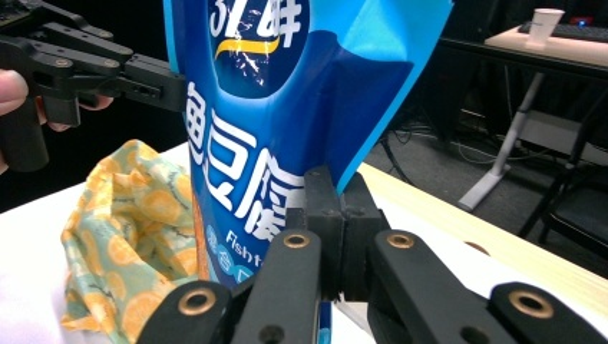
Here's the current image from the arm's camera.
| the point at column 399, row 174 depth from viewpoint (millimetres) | 1676 |
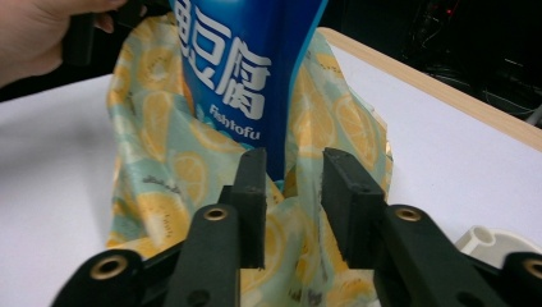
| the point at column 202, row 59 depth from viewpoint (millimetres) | 151 |
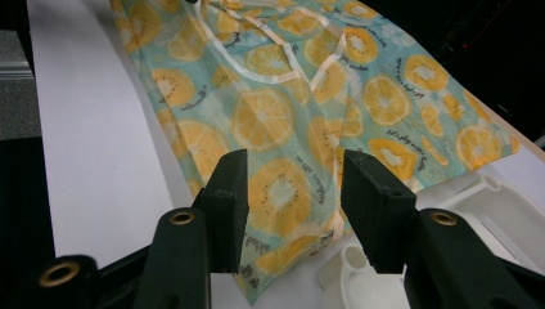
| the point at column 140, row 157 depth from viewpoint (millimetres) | 201 |
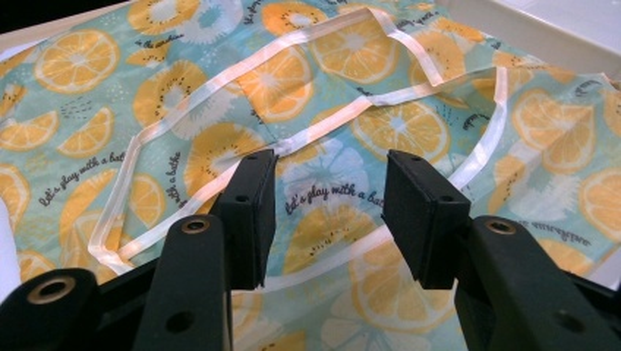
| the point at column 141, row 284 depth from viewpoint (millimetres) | 71 |
